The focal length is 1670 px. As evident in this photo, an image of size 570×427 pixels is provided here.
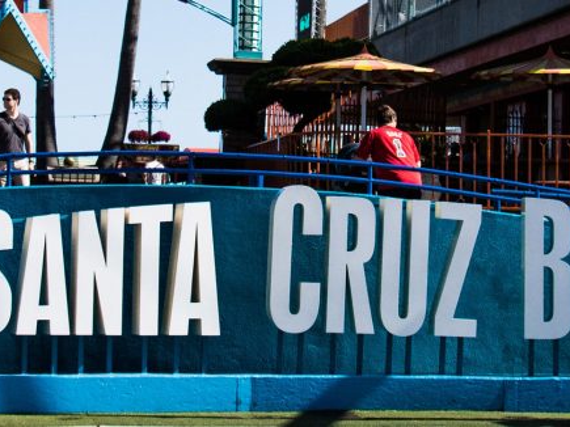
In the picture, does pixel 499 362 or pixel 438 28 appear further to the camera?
pixel 438 28

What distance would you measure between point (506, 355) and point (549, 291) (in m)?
0.57

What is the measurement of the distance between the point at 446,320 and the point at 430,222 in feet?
2.51

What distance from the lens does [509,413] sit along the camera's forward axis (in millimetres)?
11459

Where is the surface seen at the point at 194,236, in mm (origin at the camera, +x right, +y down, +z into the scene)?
(-629, 160, 11713)

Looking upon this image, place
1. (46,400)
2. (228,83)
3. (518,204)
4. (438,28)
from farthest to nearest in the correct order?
(228,83) > (438,28) > (518,204) > (46,400)

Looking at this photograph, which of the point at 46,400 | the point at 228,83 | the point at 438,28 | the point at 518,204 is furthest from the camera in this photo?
the point at 228,83

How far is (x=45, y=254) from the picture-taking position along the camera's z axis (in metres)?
11.5

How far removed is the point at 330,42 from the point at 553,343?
18.8 m

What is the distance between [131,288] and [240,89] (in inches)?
1075

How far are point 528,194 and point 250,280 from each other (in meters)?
2.45

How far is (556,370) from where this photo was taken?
12.2m

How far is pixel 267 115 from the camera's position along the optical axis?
30918 mm

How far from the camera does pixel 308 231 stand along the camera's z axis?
1177 centimetres

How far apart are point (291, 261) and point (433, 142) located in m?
6.77

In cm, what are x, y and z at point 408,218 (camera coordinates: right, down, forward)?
(89, 3, 1203)

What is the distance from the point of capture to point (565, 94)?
2699cm

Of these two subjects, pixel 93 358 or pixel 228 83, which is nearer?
pixel 93 358

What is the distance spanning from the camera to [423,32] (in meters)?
30.5

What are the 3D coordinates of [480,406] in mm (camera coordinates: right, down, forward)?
(1357, 1345, 11578)

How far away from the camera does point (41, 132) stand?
26.7m

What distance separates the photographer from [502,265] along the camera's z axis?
486 inches

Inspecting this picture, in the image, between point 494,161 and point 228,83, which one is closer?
point 494,161
